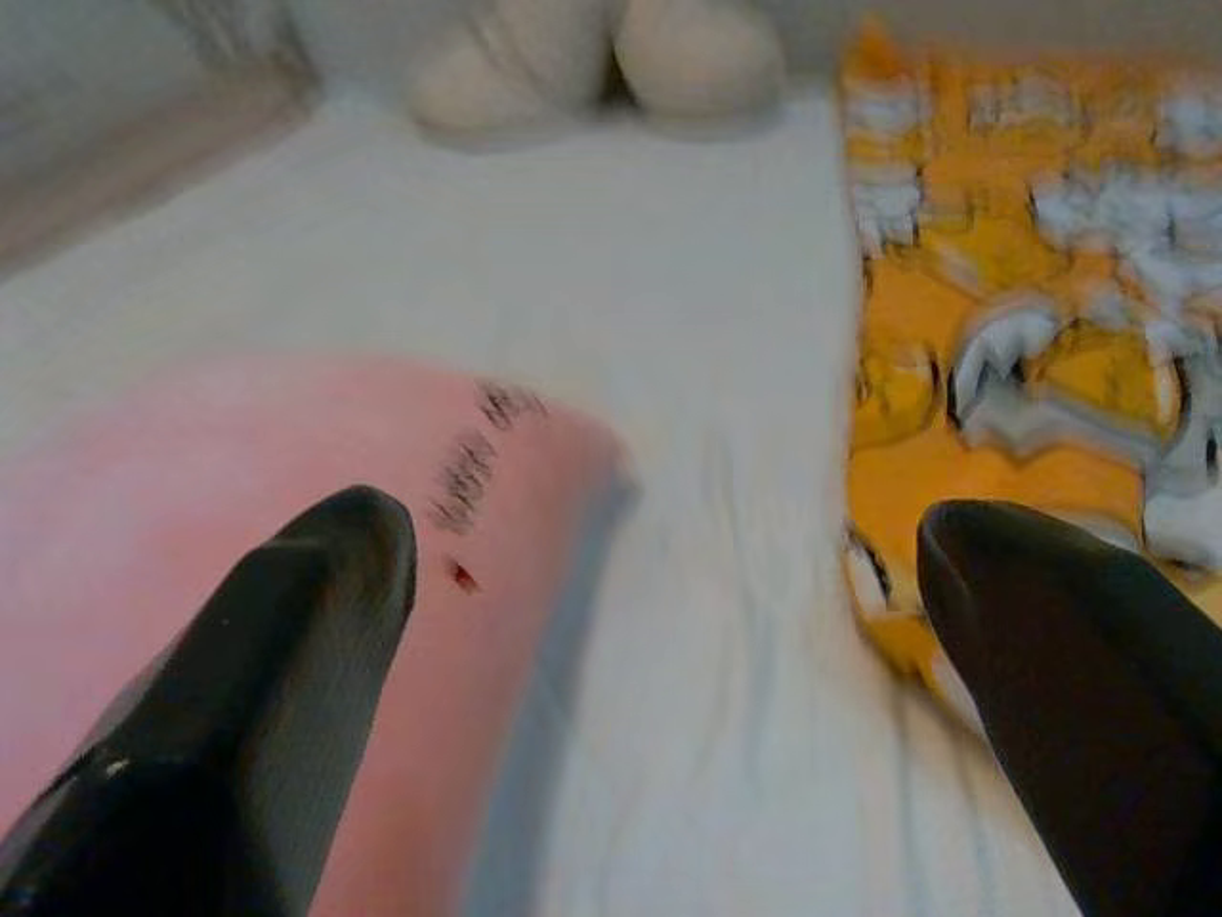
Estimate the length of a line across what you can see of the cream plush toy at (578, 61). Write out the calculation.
True size: about 44.4 cm
Edge pixels: (414, 74), (780, 47)
Size in the image = sqrt((780 - 414)^2 + (74 - 47)^2) = 367 px
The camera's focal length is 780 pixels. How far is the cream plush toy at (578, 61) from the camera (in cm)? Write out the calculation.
Depth = focal length * true size / size in the image = 780 * 44.4 / 367 = 94.4 cm
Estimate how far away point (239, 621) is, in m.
0.069
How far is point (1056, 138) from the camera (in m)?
0.779
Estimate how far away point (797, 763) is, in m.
0.298
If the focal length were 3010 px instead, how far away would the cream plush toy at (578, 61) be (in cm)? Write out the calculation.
Depth = focal length * true size / size in the image = 3010 * 44.4 / 367 = 364.2 cm
